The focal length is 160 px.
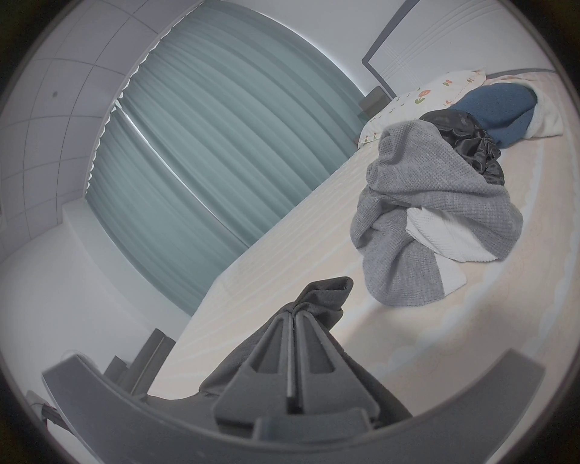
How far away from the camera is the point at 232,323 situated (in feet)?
1.266

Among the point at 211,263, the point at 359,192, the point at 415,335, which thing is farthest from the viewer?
the point at 211,263

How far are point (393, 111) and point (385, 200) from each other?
625 millimetres

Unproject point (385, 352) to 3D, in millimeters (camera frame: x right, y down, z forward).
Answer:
(89, 111, 109)

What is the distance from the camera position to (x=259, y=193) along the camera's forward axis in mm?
1296

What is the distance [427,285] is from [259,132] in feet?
4.483

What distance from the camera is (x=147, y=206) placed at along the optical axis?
1.337 meters

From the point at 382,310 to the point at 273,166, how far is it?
1.260 meters

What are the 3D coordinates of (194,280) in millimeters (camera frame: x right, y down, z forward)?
(-1145, 577, 1667)

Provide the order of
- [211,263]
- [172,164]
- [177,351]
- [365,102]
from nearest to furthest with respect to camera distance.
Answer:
1. [177,351]
2. [365,102]
3. [172,164]
4. [211,263]

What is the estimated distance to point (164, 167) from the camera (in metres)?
1.195

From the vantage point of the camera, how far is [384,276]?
15.3cm

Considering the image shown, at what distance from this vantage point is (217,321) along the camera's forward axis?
1.575ft

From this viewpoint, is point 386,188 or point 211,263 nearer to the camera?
point 386,188

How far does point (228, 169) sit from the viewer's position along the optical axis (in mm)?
1220

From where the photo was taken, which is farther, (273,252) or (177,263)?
(177,263)

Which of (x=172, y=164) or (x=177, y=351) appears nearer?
(x=177, y=351)

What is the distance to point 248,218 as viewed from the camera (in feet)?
4.524

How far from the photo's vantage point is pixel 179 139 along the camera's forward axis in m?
1.109

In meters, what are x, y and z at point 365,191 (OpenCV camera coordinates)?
(0.137, -0.073, 0.257)

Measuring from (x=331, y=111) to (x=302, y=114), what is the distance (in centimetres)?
26.2

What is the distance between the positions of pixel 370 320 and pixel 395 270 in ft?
0.207

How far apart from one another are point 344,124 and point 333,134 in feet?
0.548
